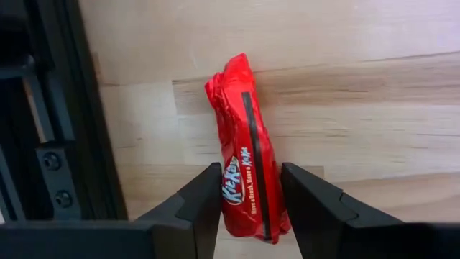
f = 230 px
Work out how much the end effector should move sideways and vertically to point at the red candy bar located at column 246, row 154. A rough figure will do.
Answer: Left by 5 mm / up by 18 mm
